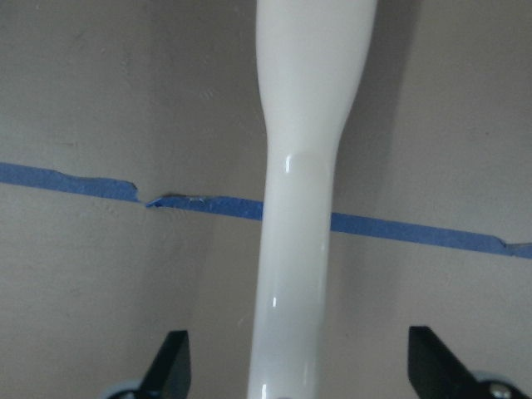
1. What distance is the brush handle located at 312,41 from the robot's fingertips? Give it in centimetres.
about 11.5 centimetres
